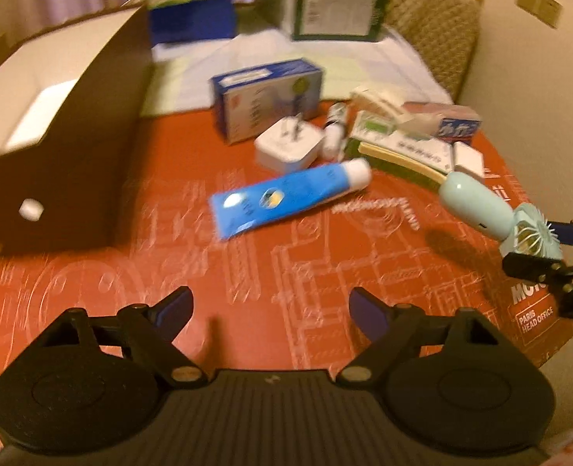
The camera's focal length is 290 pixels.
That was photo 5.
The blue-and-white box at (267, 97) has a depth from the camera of 269 mm.
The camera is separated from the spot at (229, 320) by 193 mm.
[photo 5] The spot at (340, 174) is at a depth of 244 mm.
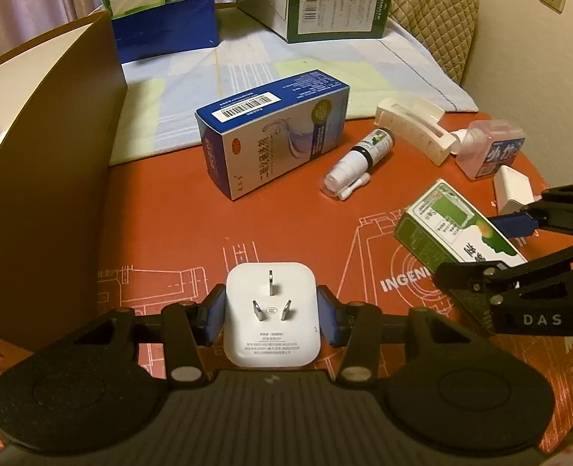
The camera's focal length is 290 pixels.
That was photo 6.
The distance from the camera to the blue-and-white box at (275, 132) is 196 mm.
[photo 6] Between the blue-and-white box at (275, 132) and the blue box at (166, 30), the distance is 311 mm.
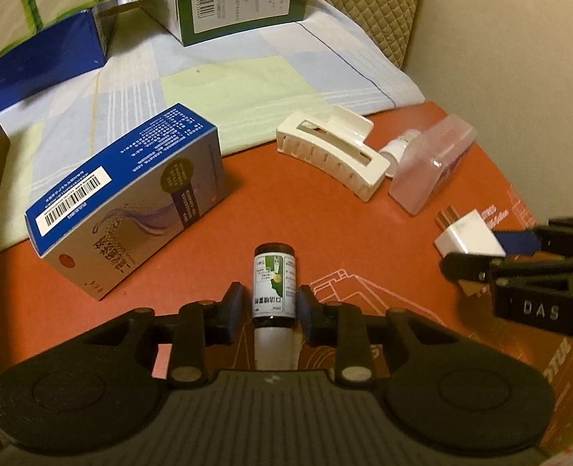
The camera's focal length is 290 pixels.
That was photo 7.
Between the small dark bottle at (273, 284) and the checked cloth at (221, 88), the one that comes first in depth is the small dark bottle.
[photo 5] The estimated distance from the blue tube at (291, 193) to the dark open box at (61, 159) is 180 mm.
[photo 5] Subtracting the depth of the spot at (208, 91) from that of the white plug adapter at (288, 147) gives -84 mm.
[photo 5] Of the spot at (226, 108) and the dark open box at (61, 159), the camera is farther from the spot at (226, 108).
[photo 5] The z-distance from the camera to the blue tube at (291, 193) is 246 mm.
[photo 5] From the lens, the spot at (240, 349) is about 183 mm away.
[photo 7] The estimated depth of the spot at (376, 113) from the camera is 270 mm.
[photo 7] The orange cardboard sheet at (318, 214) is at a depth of 205 mm.
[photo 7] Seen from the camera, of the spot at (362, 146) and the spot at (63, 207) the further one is the spot at (362, 146).
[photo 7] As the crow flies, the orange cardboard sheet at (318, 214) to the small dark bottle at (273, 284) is 76 mm.
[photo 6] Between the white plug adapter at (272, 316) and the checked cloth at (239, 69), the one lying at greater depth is the checked cloth.
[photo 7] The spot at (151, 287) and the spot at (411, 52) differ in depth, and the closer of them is the spot at (151, 287).
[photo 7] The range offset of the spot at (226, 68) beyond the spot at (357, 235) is 80 mm.
